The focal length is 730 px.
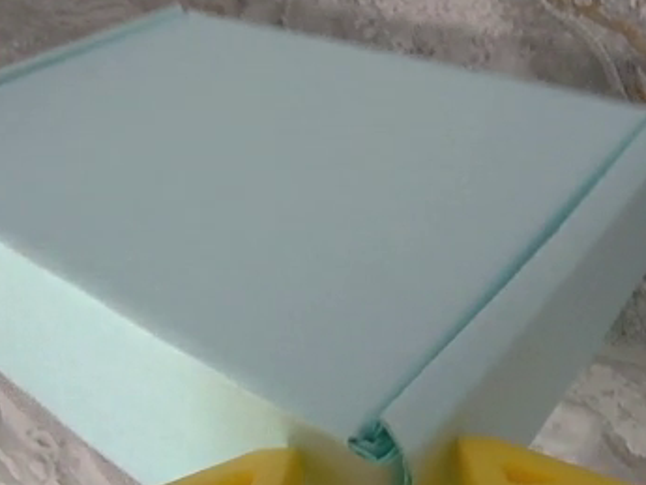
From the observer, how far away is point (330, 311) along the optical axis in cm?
10.4

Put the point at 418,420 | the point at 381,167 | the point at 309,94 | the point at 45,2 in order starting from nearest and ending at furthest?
the point at 418,420 → the point at 381,167 → the point at 309,94 → the point at 45,2

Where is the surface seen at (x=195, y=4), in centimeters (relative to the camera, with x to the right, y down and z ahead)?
(-4.6, -8.7, 26.6)

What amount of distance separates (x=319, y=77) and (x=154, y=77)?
41 millimetres

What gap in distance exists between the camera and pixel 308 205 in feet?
0.408

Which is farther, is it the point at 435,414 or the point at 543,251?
the point at 543,251

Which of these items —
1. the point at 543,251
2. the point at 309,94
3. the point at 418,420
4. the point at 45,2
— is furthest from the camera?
the point at 45,2

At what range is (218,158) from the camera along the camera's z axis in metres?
0.140

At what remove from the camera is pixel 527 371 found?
11.0cm

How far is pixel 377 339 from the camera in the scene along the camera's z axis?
0.099 meters

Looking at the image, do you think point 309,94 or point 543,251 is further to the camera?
point 309,94

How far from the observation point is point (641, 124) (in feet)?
0.452

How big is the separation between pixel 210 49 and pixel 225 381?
0.372ft

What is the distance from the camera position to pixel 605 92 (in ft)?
0.589

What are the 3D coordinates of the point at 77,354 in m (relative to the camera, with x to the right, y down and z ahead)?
(-0.042, 0.019, 0.128)

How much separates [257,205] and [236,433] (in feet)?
0.131

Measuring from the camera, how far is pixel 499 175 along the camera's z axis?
12.6cm

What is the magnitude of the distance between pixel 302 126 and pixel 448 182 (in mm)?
36

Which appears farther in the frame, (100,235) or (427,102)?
(427,102)

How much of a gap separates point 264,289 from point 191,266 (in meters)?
0.013

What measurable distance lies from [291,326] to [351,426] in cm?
1.9

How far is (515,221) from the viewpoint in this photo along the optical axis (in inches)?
4.53

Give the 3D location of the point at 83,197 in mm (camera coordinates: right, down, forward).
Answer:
(-43, -8, 135)
